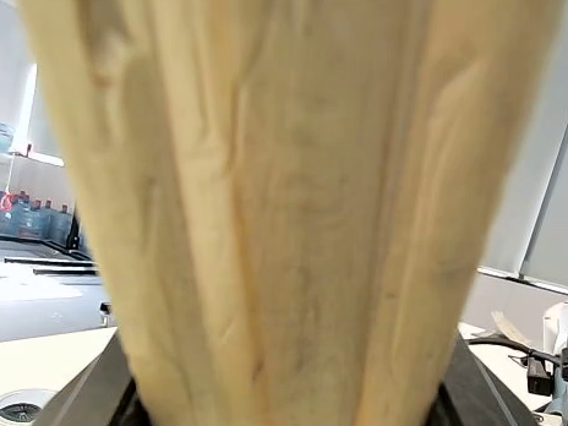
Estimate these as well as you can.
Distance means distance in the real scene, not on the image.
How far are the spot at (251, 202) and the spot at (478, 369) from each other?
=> 1.9 inches
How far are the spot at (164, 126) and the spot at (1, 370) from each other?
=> 16.8 inches
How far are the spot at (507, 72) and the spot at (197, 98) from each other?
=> 1.3 inches
